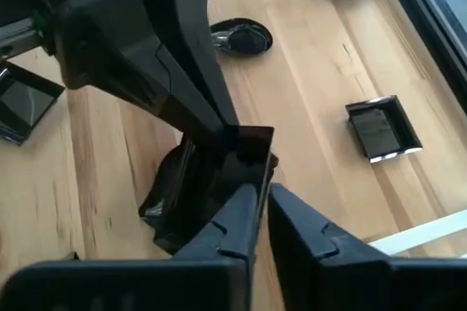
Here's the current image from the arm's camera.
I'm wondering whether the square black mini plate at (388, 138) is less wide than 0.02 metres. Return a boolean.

False

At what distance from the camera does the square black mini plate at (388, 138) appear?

Close to 30.3 centimetres.

